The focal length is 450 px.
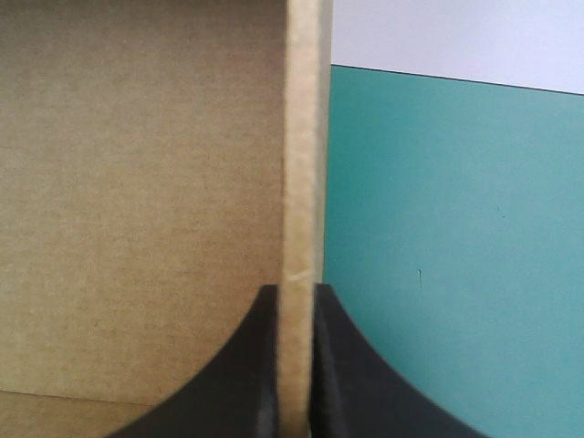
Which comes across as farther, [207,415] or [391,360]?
[391,360]

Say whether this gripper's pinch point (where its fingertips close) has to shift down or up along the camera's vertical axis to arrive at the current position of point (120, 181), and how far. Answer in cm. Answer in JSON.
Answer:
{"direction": "up", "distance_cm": 3.9}

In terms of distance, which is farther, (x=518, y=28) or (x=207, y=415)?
(x=518, y=28)

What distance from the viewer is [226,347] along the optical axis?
8.7cm

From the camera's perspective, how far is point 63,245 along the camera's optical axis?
192 millimetres

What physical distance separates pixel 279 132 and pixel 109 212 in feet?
0.26

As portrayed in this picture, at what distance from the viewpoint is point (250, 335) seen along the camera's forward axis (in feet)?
0.30

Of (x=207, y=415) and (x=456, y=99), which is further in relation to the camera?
(x=456, y=99)

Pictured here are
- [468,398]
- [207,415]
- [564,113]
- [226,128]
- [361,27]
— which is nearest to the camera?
[207,415]

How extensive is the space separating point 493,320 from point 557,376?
5.5cm

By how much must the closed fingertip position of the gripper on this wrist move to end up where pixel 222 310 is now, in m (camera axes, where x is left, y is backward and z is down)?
(0.029, -0.061, 0.014)

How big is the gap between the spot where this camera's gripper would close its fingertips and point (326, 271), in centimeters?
29.9

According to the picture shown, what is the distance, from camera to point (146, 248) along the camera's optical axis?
0.620 feet

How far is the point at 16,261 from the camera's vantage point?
0.19m

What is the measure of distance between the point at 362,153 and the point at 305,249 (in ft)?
1.32

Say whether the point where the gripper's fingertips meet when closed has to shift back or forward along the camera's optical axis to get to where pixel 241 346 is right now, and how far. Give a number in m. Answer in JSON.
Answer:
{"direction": "back", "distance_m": 0.036}

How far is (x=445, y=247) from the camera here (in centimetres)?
39.8

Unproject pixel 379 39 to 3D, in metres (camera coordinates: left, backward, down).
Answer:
(-0.108, -0.553, -0.193)

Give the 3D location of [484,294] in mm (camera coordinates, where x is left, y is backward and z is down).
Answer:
(-157, -370, 79)

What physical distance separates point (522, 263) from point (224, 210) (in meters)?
0.29

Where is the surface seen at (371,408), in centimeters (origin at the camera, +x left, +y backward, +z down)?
(-1.2, -6.7, 3.1)

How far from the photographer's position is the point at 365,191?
1.478ft

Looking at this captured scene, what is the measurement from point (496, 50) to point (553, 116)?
0.11 metres

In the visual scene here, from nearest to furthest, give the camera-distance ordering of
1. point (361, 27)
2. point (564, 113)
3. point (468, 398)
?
point (468, 398) → point (564, 113) → point (361, 27)

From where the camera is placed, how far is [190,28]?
183 mm

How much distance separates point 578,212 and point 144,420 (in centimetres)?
41.5

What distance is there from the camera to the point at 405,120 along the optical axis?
484 mm
